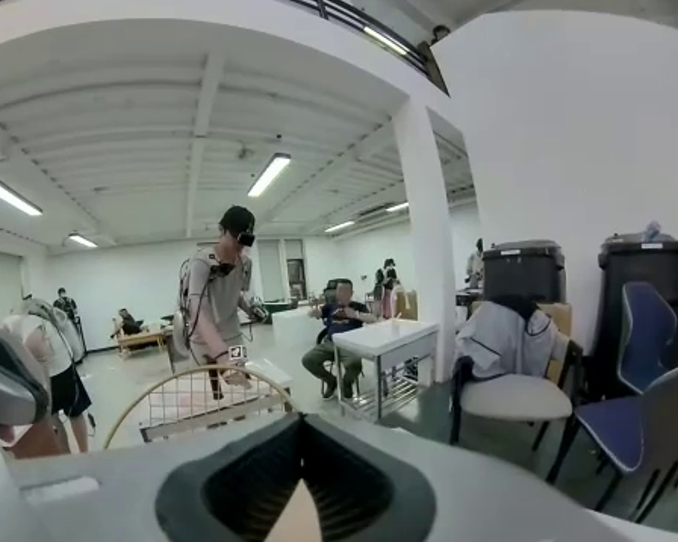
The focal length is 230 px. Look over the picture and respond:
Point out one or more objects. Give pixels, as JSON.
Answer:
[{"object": "wire chair", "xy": [197, 394]}]

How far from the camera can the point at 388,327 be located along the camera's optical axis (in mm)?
1737

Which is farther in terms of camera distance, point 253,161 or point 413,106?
point 253,161

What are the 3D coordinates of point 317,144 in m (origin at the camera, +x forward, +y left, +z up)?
(2.740, 0.236, 1.599)

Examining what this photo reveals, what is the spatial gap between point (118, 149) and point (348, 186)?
3.612 meters

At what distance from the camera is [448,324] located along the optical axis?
1.717m

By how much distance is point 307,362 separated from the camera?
2.075m

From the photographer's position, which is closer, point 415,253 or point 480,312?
point 480,312

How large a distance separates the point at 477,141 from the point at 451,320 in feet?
6.138

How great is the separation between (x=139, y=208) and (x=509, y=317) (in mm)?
4878

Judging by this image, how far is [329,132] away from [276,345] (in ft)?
11.676

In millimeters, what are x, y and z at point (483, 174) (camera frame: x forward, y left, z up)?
(2162, -1489, 997)

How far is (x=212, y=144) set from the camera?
222.7 centimetres

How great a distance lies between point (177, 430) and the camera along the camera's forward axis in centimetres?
64.0

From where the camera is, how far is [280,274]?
206.67 inches

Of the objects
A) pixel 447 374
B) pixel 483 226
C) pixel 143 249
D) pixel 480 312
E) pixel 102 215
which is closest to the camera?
pixel 480 312

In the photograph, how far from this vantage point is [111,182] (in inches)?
81.41

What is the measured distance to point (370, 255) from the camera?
5.647m
